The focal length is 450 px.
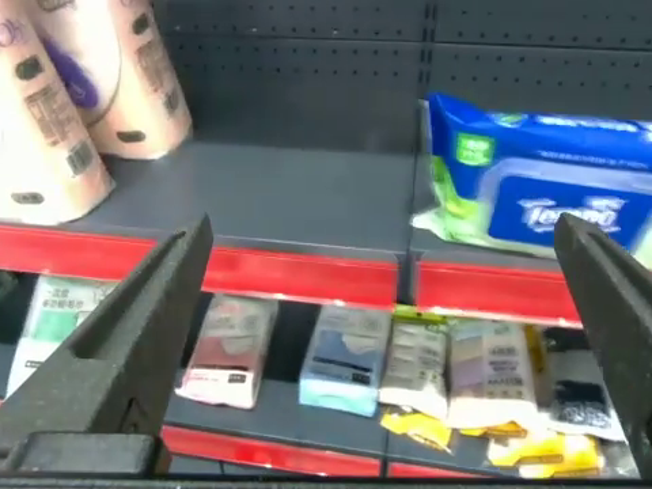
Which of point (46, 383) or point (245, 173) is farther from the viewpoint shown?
point (245, 173)

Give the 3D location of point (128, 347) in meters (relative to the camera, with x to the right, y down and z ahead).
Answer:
(-0.037, 0.019, 0.085)

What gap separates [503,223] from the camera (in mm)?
309

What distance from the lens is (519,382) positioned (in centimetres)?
64.3

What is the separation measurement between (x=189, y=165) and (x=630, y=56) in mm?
491

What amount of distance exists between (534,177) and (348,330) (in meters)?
0.502

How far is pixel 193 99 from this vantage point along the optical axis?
0.533m

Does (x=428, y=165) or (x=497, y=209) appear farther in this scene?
(x=428, y=165)

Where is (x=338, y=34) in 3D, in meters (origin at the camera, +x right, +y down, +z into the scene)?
(0.017, -0.244, 0.515)

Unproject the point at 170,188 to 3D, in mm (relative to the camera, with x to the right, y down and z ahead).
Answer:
(-142, -52, 421)

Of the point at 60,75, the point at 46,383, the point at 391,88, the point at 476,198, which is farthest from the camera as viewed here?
the point at 391,88

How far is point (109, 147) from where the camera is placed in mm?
448

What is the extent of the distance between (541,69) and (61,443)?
568 millimetres

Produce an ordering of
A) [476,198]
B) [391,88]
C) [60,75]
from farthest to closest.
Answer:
[391,88] → [60,75] → [476,198]

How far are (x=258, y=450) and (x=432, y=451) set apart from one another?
10.50 inches

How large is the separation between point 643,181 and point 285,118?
0.349m

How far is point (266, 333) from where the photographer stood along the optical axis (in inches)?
29.91

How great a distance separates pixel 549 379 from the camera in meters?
0.637

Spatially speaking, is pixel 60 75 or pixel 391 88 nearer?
pixel 60 75

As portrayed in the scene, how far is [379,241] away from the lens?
0.353 m

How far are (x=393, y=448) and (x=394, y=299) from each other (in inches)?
16.61

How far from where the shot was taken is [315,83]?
1.793 ft

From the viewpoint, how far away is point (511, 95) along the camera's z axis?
51.9cm
